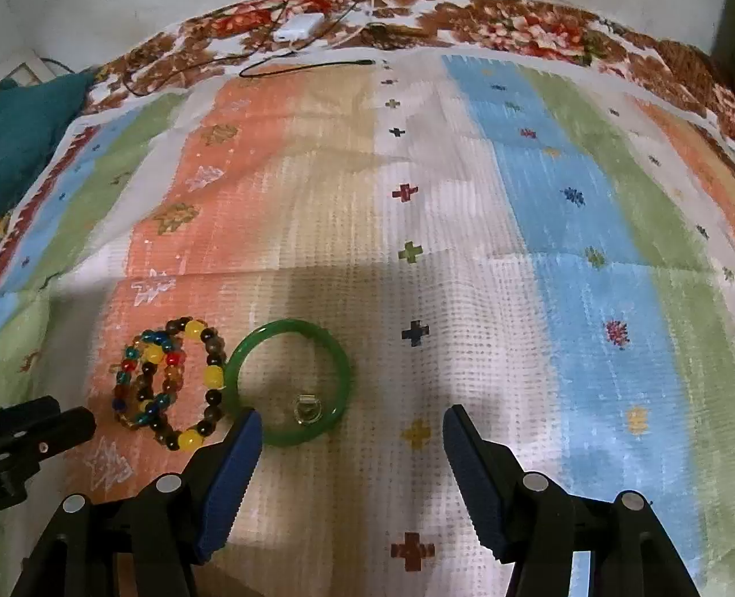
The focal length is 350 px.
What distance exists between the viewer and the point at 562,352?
0.183 metres

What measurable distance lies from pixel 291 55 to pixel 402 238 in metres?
0.460

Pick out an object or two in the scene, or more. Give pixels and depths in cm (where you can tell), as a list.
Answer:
- white charger (297, 29): 52.7 cm
- green bangle (290, 381)
- small clear ring (307, 409)
- floral bedspread (525, 23)
- striped cloth (559, 212): 23.9 cm

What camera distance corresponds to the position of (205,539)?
5.9 cm

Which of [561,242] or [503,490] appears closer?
[503,490]

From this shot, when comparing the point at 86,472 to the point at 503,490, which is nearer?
the point at 503,490

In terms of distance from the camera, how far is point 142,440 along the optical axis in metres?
0.171

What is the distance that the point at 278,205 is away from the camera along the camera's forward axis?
0.878 ft

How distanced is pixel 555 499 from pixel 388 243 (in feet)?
0.638

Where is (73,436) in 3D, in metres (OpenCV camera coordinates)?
(-0.148, 0.066, 0.121)

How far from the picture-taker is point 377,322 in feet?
0.676

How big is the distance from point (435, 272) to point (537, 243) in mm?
79

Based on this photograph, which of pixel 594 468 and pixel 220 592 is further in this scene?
pixel 594 468

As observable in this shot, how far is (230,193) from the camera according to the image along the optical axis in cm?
27.8

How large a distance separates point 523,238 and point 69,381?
13.95 inches

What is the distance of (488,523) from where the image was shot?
0.217 feet

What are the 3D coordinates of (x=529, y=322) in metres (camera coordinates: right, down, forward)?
(0.097, 0.013, 0.195)

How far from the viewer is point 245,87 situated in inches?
15.91
